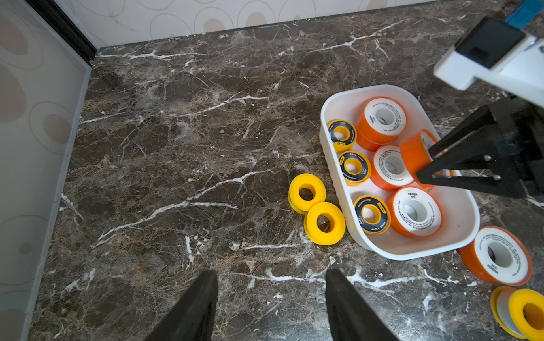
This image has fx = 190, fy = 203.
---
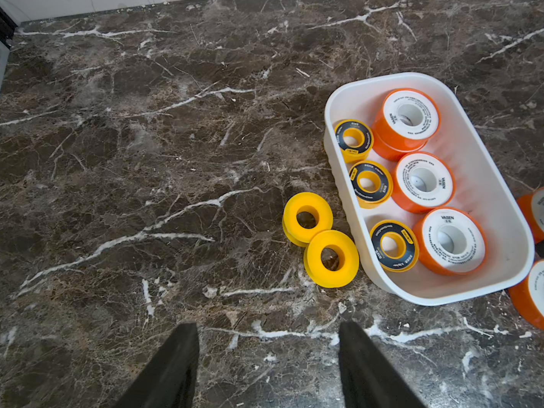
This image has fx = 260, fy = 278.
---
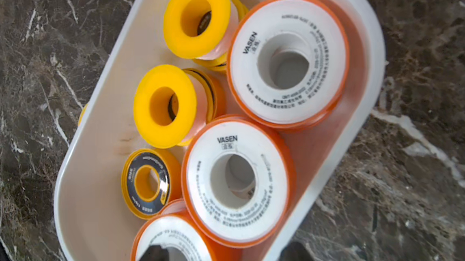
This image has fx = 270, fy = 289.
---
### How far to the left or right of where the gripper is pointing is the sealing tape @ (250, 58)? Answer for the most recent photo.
1.5 centimetres right

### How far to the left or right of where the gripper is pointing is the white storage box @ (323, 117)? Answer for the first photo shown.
8.5 centimetres right

